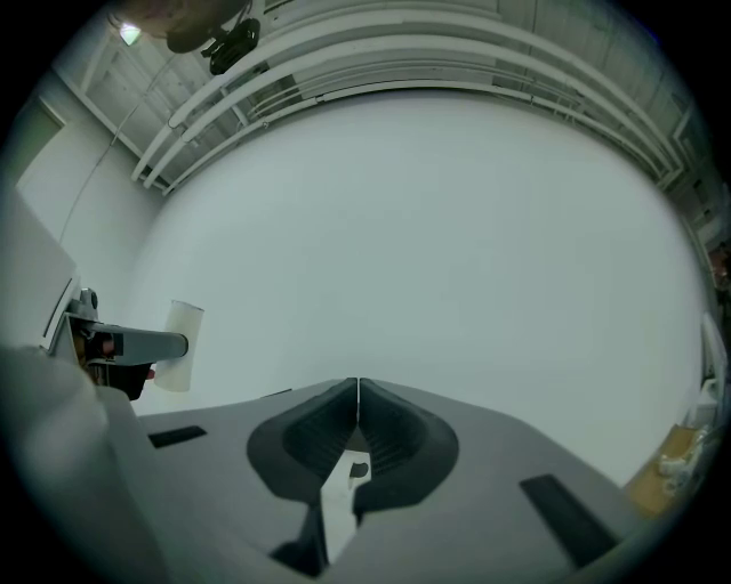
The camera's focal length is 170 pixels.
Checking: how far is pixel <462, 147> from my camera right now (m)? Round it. 0.41 m.
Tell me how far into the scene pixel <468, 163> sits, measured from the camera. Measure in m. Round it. 0.38 m.
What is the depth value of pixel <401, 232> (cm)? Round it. 34 cm.
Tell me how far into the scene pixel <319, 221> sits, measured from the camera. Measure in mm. 390 mm.
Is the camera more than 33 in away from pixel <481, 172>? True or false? False.
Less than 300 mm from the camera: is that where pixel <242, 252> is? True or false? False.
